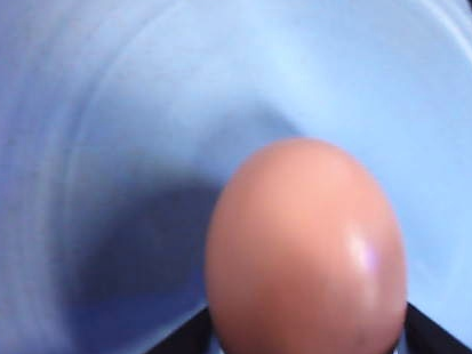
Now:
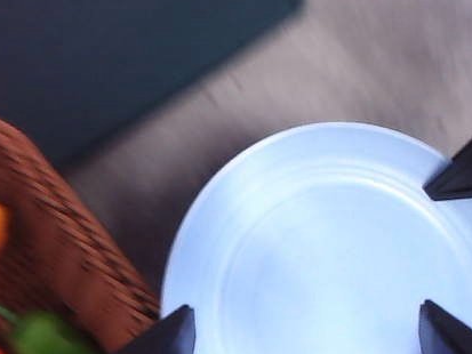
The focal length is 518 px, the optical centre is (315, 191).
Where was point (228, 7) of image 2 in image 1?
out of view
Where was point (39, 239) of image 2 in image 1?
out of view
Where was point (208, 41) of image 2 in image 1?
out of view
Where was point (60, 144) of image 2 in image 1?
out of view
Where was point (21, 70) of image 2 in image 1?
out of view
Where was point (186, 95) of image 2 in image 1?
out of view
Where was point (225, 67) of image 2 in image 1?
out of view
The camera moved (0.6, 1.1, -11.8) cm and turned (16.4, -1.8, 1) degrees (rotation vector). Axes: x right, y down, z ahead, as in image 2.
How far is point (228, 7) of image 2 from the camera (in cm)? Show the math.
In image 1: out of view, so can't triangulate
Estimated depth ≈ 41.9 cm
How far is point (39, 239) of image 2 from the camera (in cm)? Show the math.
In image 1: out of view, so can't triangulate
Estimated depth ≈ 28.6 cm
